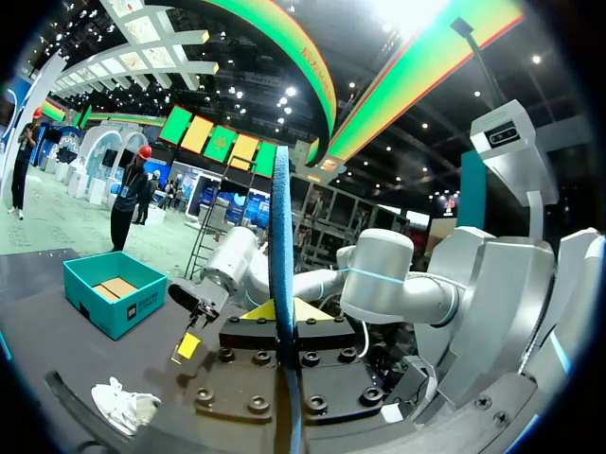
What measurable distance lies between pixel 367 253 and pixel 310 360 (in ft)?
1.026

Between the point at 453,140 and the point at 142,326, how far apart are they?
21.591 feet

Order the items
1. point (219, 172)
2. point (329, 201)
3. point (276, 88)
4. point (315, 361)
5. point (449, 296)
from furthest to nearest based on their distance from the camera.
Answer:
point (219, 172)
point (276, 88)
point (329, 201)
point (449, 296)
point (315, 361)

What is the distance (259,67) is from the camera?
3.927 m

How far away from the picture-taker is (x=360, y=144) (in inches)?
211.12

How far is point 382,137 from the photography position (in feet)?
17.365

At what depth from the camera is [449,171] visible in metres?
5.148

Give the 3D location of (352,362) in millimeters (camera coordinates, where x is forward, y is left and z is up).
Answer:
(66, -23, -56)

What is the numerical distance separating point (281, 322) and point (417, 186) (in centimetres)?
783.8

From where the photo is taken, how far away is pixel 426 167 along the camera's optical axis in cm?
557.4

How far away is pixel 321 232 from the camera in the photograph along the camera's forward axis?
2426 mm

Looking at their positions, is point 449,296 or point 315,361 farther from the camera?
point 449,296

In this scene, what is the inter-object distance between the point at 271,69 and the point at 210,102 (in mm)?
2835

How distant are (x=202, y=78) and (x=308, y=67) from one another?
3.530 metres

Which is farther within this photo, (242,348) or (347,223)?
(347,223)

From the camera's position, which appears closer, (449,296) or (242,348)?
(242,348)

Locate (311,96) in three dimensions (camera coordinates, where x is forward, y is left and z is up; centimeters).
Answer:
(421.3, -38.8, 320.5)

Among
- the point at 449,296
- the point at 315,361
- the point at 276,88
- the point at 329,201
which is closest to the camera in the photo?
the point at 315,361

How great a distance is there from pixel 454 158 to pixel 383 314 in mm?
6643

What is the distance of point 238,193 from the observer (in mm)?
2526

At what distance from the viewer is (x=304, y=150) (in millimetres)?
7042

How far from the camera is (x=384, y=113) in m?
3.909

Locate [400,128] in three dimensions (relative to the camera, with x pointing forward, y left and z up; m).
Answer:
(4.634, -2.934, 2.782)
